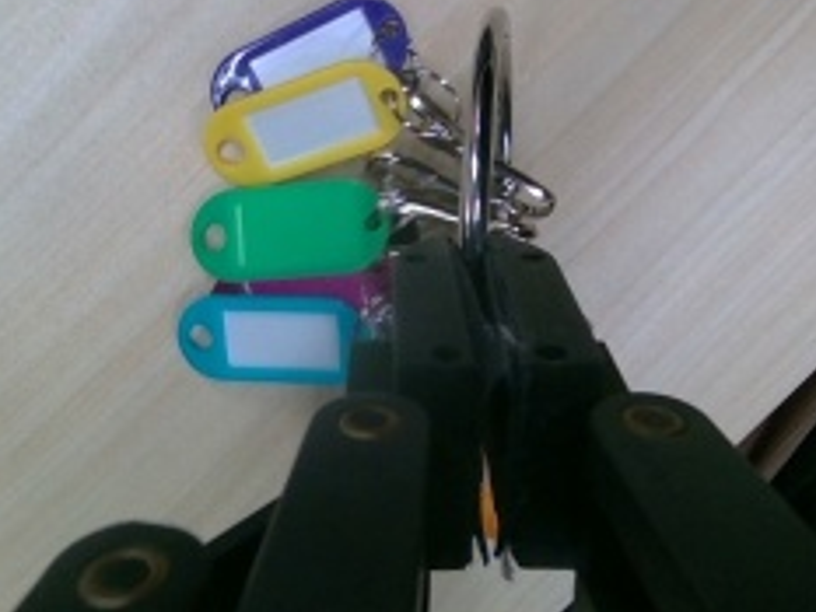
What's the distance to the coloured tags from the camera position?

~178 mm

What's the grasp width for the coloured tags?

~22 mm

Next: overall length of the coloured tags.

~47 mm

